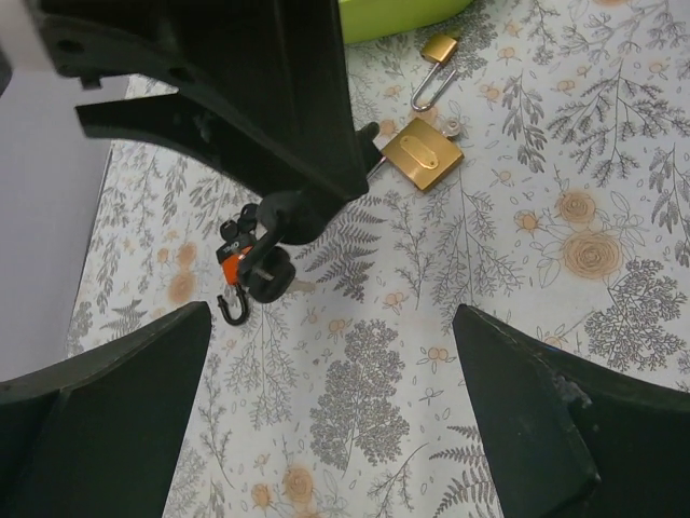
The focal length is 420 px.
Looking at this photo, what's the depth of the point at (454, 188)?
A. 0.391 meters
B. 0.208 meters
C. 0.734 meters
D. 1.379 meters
A
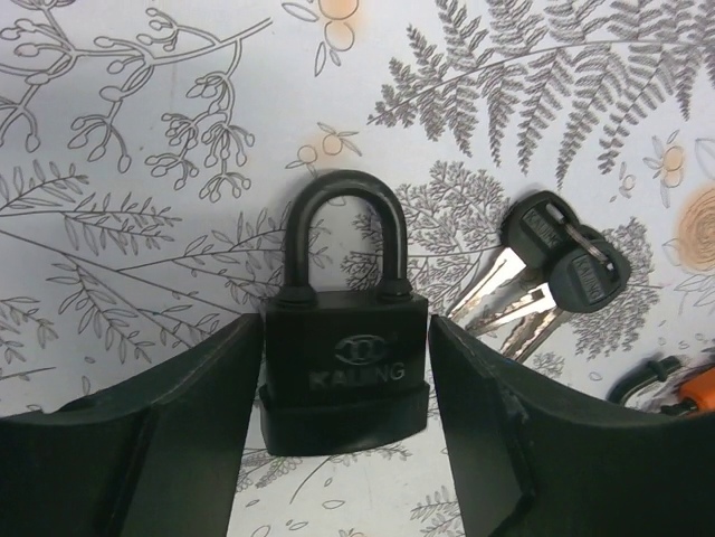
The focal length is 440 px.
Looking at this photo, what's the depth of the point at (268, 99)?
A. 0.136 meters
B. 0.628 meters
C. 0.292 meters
A
